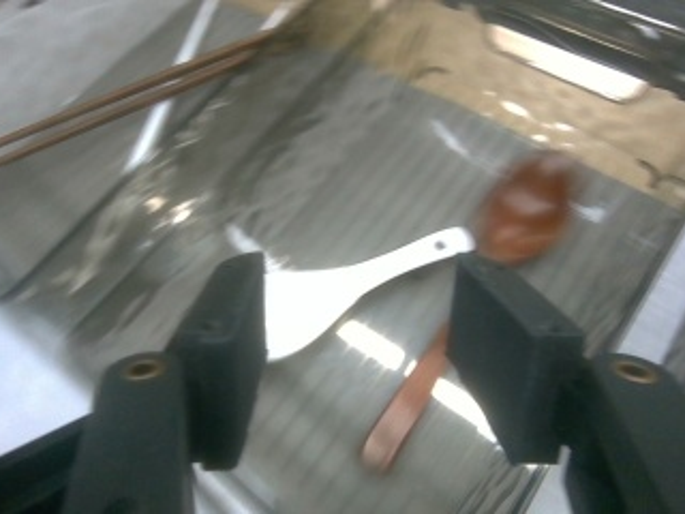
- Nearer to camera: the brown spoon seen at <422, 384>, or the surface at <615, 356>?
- The surface at <615, 356>.
